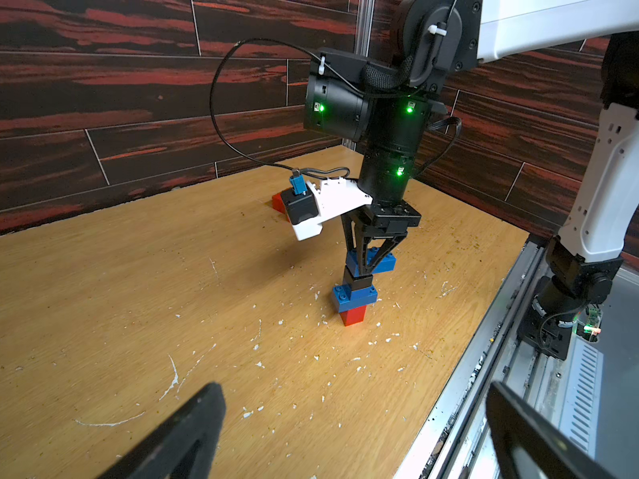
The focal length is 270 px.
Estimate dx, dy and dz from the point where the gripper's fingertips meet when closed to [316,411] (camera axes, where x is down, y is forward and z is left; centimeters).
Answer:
(14.4, 23.2, 1.3)

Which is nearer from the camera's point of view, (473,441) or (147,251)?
(473,441)

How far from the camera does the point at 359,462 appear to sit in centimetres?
28.9

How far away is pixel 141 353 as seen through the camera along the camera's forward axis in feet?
1.229

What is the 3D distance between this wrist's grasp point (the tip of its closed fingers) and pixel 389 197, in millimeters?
226

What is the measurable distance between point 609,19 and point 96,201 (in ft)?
2.641

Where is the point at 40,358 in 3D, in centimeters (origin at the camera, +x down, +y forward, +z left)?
(13.6, 36.7, 33.7)

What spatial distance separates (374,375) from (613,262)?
36.8cm

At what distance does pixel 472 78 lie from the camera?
2.128 feet

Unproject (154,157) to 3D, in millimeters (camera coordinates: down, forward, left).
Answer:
(-167, 628, 352)

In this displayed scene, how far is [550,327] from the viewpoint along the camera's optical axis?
411mm

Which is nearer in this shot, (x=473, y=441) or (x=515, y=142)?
(x=473, y=441)

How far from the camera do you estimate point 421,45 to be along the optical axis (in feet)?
0.705

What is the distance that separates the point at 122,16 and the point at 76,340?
482 millimetres

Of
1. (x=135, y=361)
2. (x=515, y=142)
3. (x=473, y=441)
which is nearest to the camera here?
(x=473, y=441)

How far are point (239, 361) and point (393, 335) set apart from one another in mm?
224

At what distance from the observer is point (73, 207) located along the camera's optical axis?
0.579 m

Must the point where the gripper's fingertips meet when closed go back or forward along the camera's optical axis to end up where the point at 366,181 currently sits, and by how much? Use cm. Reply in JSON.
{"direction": "forward", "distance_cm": 19.7}

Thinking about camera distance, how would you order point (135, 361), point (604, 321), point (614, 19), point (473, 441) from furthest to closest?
point (604, 321), point (135, 361), point (473, 441), point (614, 19)

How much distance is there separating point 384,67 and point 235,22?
0.518 metres

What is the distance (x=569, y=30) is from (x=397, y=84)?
15.1 cm

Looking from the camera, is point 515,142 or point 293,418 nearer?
point 293,418

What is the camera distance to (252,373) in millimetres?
358

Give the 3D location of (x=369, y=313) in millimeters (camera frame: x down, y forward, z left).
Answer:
(115, 437, -85)

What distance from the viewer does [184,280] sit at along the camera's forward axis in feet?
1.538

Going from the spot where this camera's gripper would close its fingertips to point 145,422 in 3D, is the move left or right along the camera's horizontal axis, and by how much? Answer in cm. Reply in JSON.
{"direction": "left", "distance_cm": 19.9}

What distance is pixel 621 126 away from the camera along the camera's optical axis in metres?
0.270
